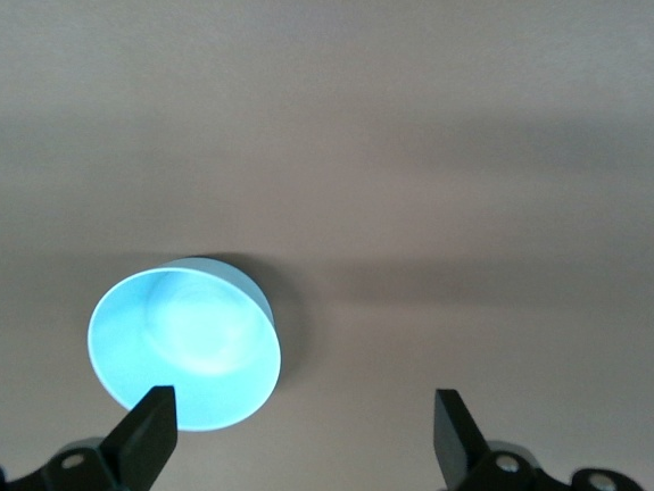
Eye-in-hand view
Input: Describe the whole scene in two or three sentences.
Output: A light blue, round, open container like a bowl or cup sits on a plain greyish-beige surface, left of centre. Two black gripper fingers reach in from the bottom left and bottom right corners. Soft shadows fall across the otherwise empty surface.
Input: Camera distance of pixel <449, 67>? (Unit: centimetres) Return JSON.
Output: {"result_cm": 25.3}
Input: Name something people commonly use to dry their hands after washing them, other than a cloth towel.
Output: A paper towel
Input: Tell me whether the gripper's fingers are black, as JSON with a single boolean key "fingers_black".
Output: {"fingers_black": true}
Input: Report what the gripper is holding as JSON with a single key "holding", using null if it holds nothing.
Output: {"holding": null}
